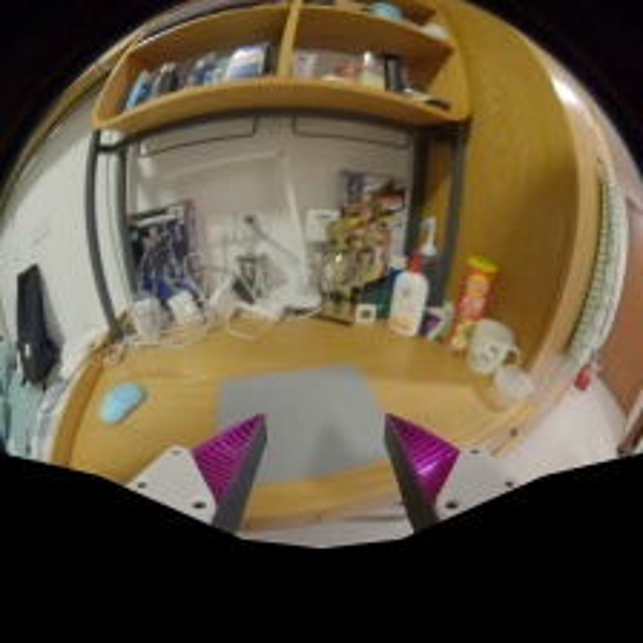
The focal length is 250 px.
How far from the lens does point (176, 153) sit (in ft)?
1.366

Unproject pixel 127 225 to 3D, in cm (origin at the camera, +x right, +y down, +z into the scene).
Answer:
(-45.4, -22.3, 41.8)

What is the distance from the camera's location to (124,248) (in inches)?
17.16

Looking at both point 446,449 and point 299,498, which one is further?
point 299,498

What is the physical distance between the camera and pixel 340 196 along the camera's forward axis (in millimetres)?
598

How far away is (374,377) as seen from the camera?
369 millimetres

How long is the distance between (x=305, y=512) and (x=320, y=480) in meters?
0.040

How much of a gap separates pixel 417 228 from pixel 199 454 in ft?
2.219

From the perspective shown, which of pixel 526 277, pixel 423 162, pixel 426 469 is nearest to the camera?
pixel 426 469

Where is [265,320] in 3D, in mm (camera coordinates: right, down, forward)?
(-108, -1, 472)

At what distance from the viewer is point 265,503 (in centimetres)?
19.3

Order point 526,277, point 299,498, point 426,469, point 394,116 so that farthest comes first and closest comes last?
1. point 394,116
2. point 526,277
3. point 299,498
4. point 426,469

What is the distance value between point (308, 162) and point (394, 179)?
22.7cm

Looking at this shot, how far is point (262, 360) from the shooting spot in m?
0.381

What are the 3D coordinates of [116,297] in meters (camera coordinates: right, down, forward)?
(-0.512, -0.059, 0.463)

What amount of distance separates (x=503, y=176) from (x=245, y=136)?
579 mm

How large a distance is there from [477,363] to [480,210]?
32.3 centimetres

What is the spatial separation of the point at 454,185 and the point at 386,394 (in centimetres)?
48.1

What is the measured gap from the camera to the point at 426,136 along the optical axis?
47.4 centimetres

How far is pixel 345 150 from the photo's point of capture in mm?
541

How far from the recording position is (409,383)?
363mm

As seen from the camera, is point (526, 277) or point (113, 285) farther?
point (113, 285)

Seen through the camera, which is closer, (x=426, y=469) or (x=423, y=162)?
(x=426, y=469)
